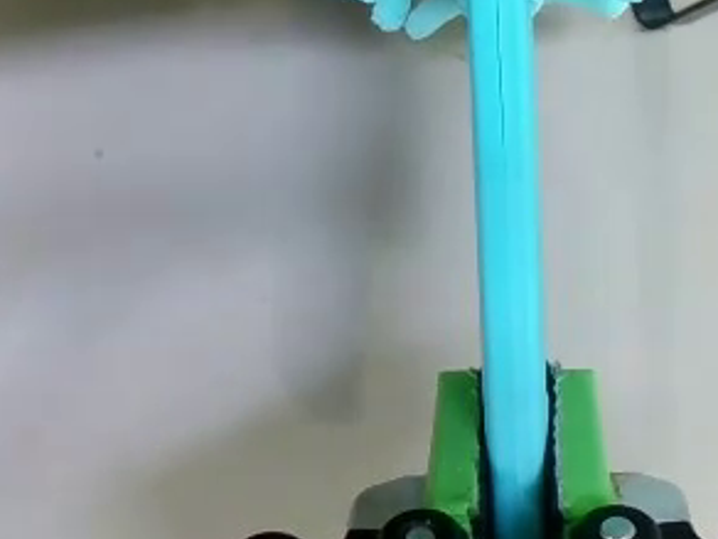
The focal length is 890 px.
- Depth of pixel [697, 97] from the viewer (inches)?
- The camera's distance to pixel [697, 97] comes out to 8.9 inches.
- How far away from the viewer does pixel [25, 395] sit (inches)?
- Seen from the camera, pixel [25, 395] lies at a depth of 7.6 inches.
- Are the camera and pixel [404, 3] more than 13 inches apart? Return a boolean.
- False
